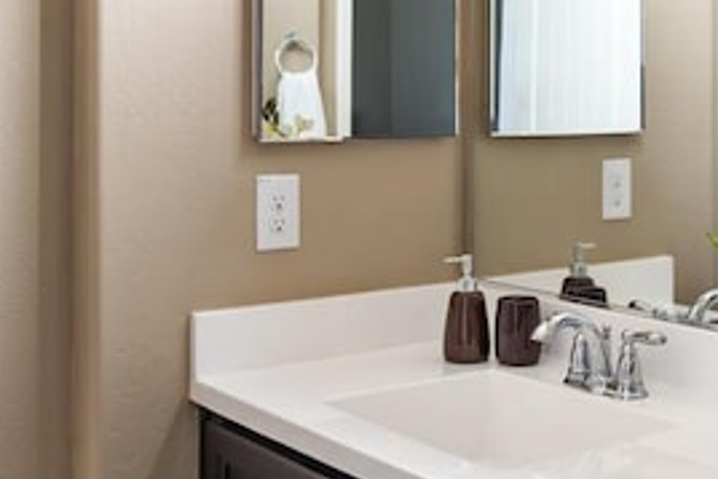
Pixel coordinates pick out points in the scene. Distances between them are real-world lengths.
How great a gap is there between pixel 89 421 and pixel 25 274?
0.74ft

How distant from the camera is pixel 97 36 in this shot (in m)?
1.83

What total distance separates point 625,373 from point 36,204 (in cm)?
87

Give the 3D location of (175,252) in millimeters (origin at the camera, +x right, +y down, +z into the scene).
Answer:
(-264, 21, 1905)

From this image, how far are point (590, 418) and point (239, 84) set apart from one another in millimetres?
721

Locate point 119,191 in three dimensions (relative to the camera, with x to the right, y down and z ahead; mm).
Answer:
(-331, -65, 1848)

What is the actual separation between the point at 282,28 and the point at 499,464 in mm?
743

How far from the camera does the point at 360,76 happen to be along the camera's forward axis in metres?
2.09

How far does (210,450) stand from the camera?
6.24 ft

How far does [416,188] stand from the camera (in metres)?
2.16

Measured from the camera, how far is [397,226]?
2145mm

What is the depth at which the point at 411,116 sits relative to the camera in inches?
84.5

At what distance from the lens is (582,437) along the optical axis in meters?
1.79

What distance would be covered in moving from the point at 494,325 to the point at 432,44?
49 cm

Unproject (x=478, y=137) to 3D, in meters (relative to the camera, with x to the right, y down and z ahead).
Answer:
(0.21, -0.18, 2.21)

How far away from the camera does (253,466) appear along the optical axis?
1.77 m

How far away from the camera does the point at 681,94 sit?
1.86 metres

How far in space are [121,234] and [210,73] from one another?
0.90 feet
